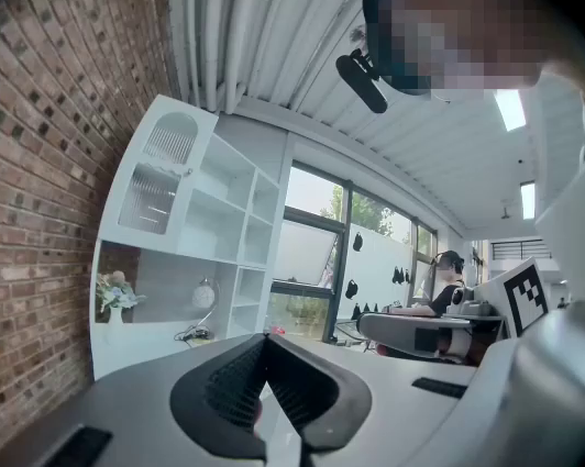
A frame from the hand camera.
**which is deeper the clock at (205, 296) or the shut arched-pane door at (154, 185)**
the clock

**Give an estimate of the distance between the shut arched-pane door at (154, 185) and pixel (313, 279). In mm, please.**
1899mm

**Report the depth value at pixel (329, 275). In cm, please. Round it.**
210cm

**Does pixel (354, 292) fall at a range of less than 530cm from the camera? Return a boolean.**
true

